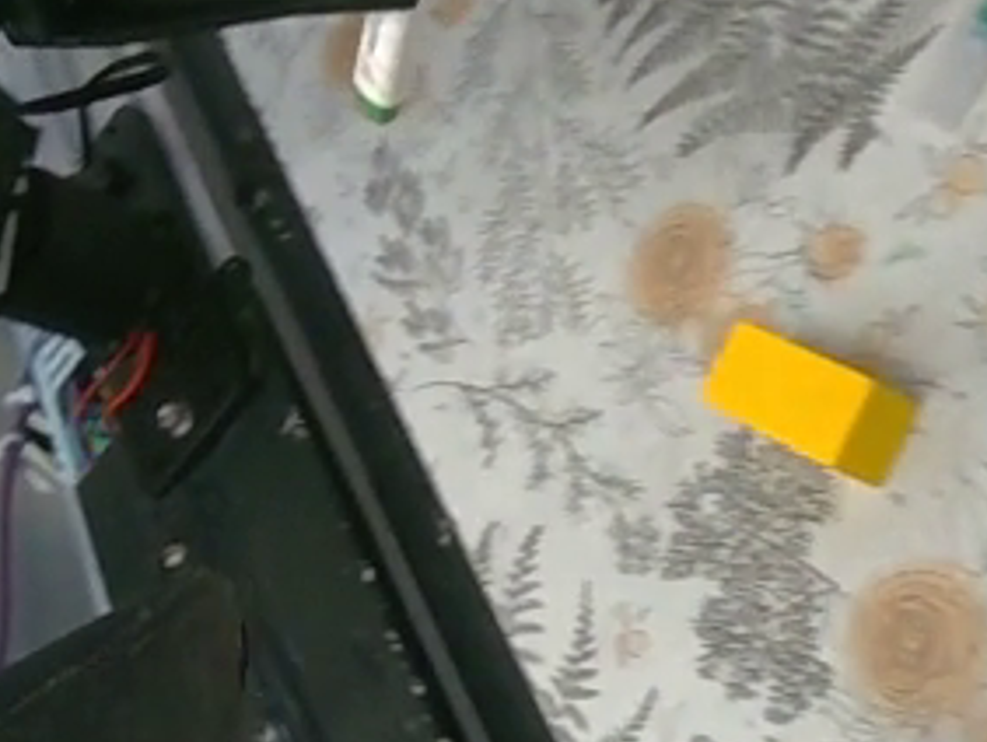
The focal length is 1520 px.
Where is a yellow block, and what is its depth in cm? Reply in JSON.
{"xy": [810, 400], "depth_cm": 39.3}
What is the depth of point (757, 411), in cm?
40.3
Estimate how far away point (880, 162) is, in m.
0.43
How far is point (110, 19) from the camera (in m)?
0.32
